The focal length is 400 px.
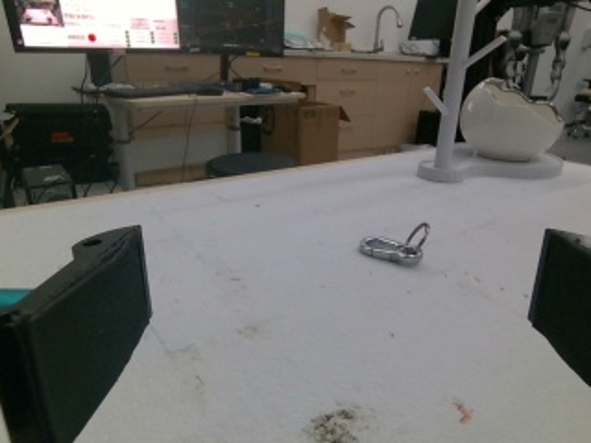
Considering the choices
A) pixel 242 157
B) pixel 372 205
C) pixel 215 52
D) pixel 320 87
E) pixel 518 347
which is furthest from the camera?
pixel 320 87

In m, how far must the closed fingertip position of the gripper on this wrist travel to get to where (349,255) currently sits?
0.189

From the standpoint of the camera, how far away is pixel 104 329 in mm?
70

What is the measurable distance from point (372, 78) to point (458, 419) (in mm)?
3134

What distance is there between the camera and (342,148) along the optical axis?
10.093ft

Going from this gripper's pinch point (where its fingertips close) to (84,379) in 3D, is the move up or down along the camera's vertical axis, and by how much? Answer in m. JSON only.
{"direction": "down", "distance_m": 0.017}

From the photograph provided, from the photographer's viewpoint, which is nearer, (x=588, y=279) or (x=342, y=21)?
(x=588, y=279)

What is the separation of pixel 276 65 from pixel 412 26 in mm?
1426

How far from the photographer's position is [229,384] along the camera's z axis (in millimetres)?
178

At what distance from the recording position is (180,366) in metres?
0.188

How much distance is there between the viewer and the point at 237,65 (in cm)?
240.6

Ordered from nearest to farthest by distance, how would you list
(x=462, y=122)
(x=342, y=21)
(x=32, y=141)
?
(x=462, y=122) → (x=32, y=141) → (x=342, y=21)

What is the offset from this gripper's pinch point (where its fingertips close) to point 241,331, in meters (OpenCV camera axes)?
(-0.040, 0.051, 0.099)

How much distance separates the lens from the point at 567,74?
3.723 m

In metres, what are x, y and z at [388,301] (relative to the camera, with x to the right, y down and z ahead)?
(0.057, 0.049, 0.243)

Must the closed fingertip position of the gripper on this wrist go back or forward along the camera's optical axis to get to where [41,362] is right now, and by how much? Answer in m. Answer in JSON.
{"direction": "back", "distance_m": 0.060}

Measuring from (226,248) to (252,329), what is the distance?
10.3 centimetres

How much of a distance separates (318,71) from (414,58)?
937mm

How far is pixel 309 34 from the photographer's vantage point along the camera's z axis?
307.0 cm

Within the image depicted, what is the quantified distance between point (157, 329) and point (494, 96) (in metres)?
0.518

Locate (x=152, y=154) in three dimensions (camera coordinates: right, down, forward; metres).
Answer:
(-0.674, -0.318, 1.891)

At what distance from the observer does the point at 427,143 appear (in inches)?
130.17

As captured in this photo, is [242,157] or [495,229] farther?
[242,157]

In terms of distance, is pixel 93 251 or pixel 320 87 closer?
pixel 93 251

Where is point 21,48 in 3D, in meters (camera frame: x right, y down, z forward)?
(-0.908, -0.572, 1.326)

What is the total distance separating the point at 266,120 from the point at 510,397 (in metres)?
2.285

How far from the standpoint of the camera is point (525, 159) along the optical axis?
0.554 m
